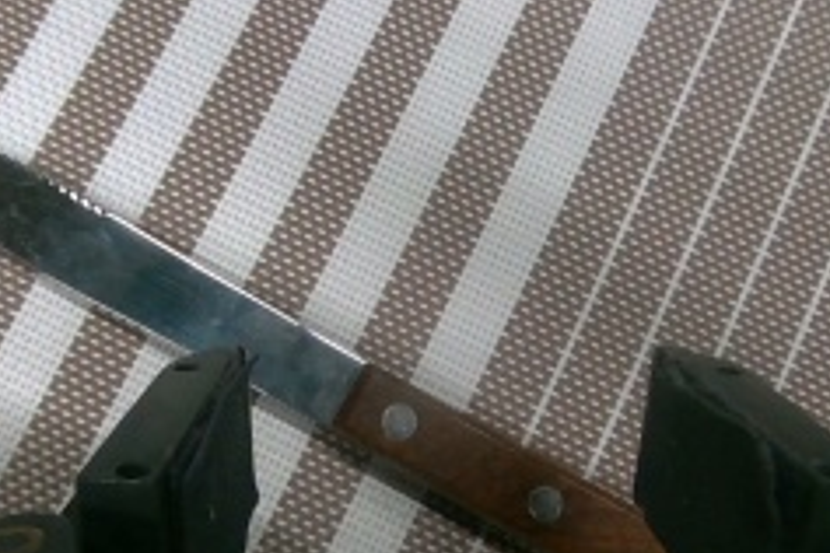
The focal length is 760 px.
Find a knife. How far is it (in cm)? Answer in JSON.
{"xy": [527, 495], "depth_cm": 12.7}
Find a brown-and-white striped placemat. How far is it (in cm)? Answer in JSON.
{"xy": [530, 166], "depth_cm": 14.1}
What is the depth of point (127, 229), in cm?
13.3
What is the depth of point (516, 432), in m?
0.136
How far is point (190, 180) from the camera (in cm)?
13.8
